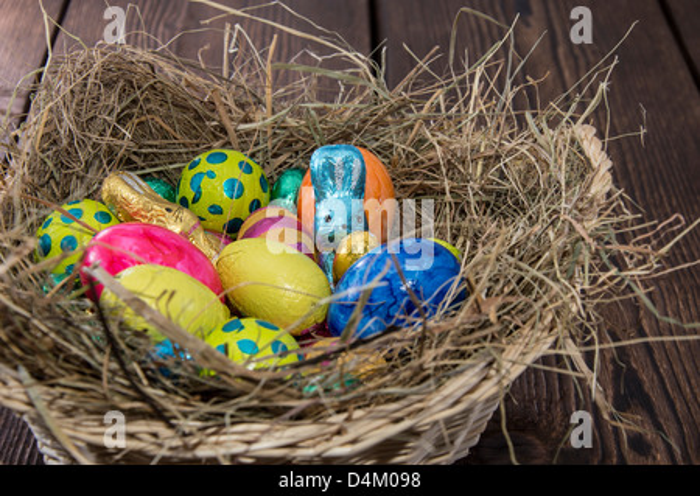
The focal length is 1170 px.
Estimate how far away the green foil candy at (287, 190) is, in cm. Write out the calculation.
Endpoints: (299, 167), (289, 210)
Real size ≈ 2.2 cm
Size in the image = sqrt((299 - 289)^2 + (210 - 167)^2) = 44 px
Depth = focal length * real size / size in the image = 1170 * 2.2 / 44 = 58.5 cm
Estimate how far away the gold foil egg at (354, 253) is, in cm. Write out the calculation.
Endpoints: (333, 276), (376, 237)
Real size ≈ 2.6 cm
Size in the image = sqrt((376 - 333)^2 + (276 - 237)^2) = 58 px
Depth = focal length * real size / size in the image = 1170 * 2.6 / 58 = 52.4 cm
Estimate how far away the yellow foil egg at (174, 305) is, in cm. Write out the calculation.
Endpoints: (115, 276), (212, 330)
Real size ≈ 4.3 cm
Size in the image = sqrt((212 - 115)^2 + (330 - 276)^2) = 111 px
Depth = focal length * real size / size in the image = 1170 * 4.3 / 111 = 45.3 cm
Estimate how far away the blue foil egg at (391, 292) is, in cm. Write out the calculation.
Endpoints: (328, 306), (460, 266)
Real size ≈ 5.7 cm
Size in the image = sqrt((460 - 328)^2 + (306 - 266)^2) = 138 px
Depth = focal length * real size / size in the image = 1170 * 5.7 / 138 = 48.3 cm
